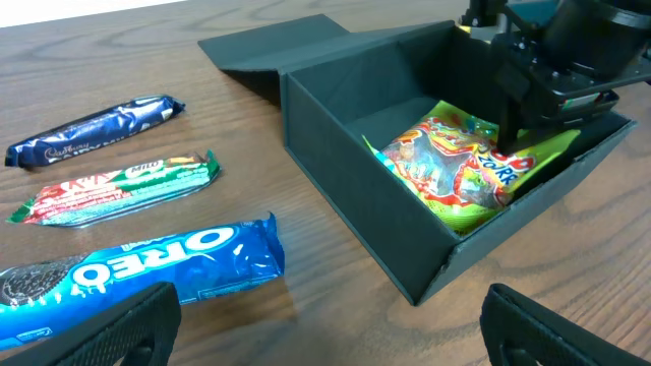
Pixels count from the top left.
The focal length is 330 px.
**How much is the width of the green packet at <98, 197> (cm)?**
Something like 3.3 cm.

**Please estimate how far the dark-blue glossy plastic snack packet at <112, 125> lies from the green packet at <98, 197>. (Unit: cm)**
Around 8.7 cm, point to point.

